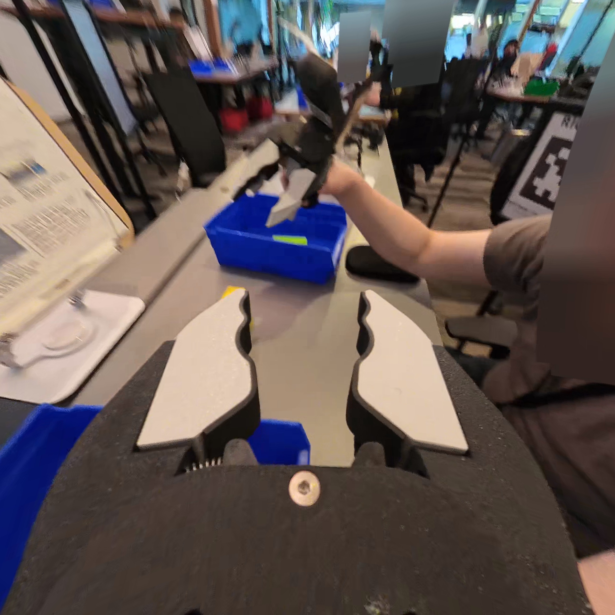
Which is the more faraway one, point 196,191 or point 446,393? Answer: point 196,191
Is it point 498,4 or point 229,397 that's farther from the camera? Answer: point 498,4
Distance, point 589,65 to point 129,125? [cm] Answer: 649.1 centimeters
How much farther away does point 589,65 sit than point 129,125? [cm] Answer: 303.5 centimeters
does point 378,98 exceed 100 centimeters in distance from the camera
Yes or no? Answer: yes
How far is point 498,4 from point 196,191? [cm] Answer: 698.3 centimeters
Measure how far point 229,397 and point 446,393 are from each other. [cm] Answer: 6.1 centimeters
